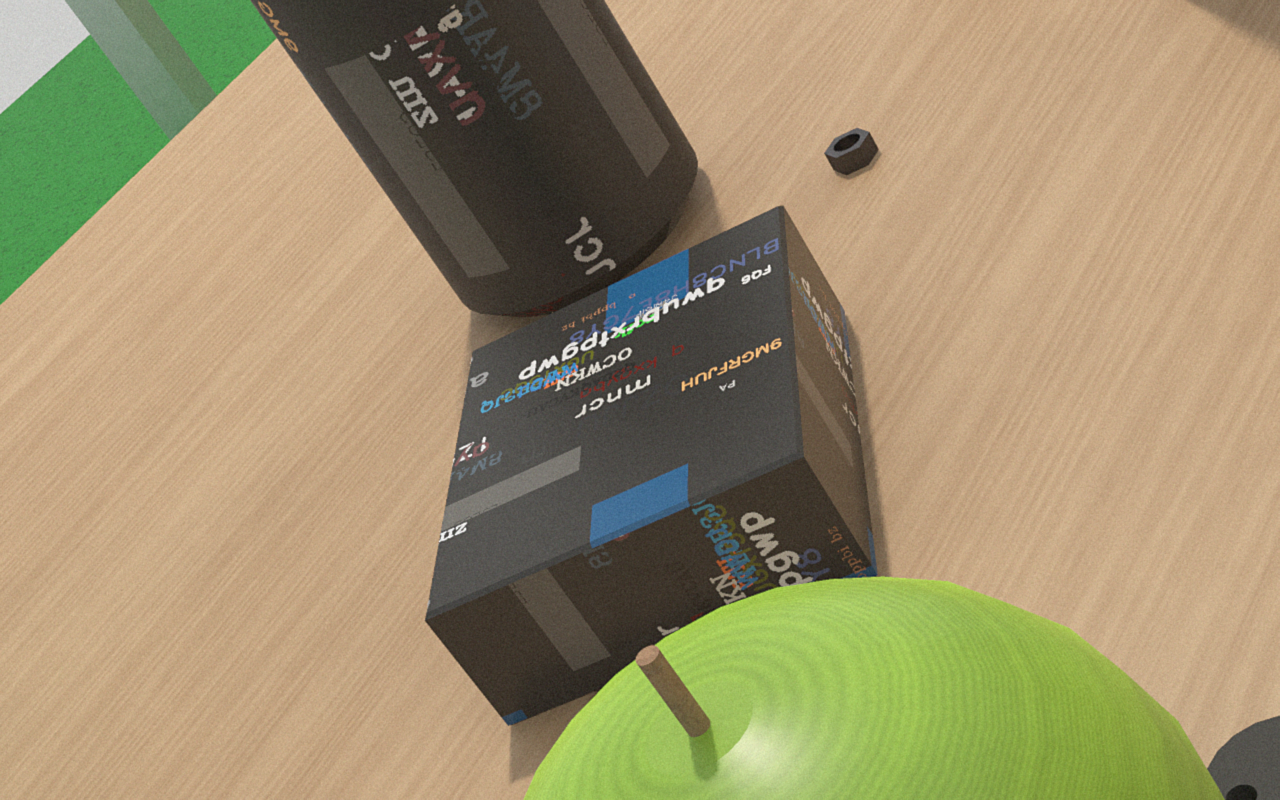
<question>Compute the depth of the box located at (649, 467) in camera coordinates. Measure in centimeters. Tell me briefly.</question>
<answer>Around 32.1 centimetres.</answer>
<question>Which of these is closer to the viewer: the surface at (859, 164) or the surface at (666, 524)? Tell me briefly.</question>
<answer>The surface at (666, 524), I think.</answer>
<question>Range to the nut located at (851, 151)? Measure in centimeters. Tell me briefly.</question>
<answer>The camera is 42.6 centimetres from the nut located at (851, 151).</answer>
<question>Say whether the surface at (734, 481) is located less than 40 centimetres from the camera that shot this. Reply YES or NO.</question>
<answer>YES</answer>
